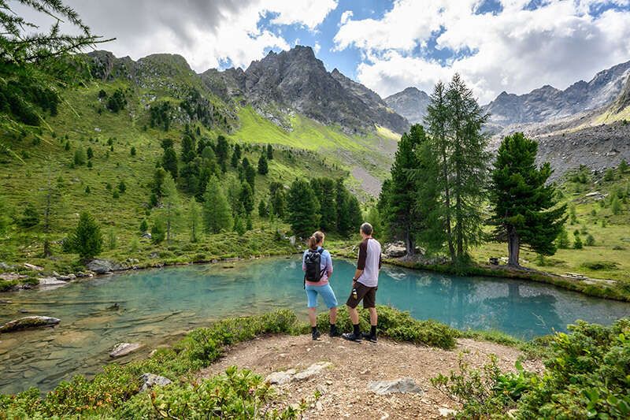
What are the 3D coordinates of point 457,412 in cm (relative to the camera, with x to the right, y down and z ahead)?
(207, 294, 404)

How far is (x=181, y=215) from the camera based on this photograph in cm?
4653

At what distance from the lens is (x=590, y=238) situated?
34375 millimetres

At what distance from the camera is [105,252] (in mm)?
36250

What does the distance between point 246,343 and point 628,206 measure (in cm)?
6748

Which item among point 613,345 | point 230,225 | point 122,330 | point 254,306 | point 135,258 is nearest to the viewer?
point 613,345

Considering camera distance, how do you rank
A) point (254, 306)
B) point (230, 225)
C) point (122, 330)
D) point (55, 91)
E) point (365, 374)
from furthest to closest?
point (230, 225)
point (254, 306)
point (122, 330)
point (365, 374)
point (55, 91)

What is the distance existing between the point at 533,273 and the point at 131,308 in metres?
29.6

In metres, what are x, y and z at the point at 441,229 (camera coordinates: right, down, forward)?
(12.75, 1.99, 28.03)

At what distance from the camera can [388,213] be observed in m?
34.8

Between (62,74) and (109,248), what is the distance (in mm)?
42897

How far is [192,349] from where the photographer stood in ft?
29.0

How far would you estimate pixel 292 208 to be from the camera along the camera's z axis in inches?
2181

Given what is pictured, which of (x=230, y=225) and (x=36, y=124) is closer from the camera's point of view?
(x=36, y=124)

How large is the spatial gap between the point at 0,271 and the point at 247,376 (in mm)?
32965

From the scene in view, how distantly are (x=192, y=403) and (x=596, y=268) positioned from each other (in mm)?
31947

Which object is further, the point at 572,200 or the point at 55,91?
the point at 572,200

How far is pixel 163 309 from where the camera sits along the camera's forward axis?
55.3 ft

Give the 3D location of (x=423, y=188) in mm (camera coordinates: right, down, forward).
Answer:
(11255, -2210, 28891)

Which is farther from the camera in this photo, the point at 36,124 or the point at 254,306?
the point at 254,306

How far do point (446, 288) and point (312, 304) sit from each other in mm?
17412

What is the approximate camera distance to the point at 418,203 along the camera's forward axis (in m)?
29.6

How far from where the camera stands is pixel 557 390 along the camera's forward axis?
300cm
